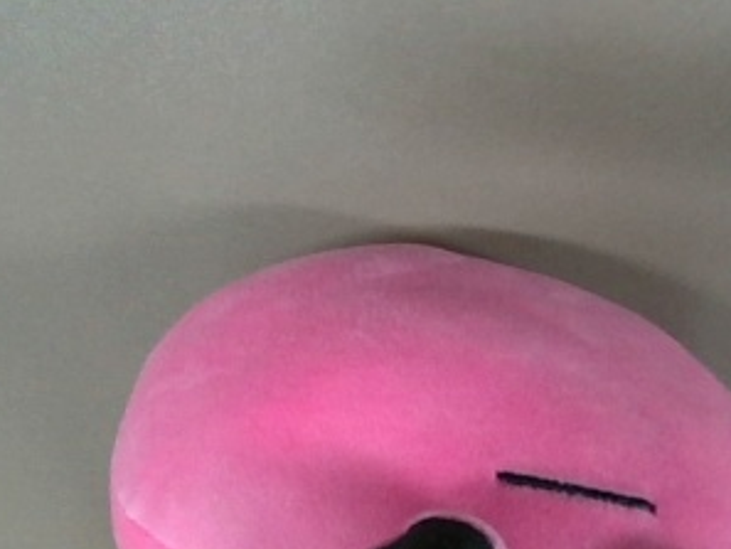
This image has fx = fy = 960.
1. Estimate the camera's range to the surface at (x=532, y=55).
It's 28.1 cm away.
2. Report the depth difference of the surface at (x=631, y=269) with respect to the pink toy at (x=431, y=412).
The surface at (x=631, y=269) is 10.3 cm farther back.
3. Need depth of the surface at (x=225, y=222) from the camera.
30.3 cm, roughly.
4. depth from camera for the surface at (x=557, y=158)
28.9 cm or so.
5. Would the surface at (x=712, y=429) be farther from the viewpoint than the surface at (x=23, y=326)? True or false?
false
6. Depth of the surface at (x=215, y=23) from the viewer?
The surface at (x=215, y=23) sits about 28.7 cm away.
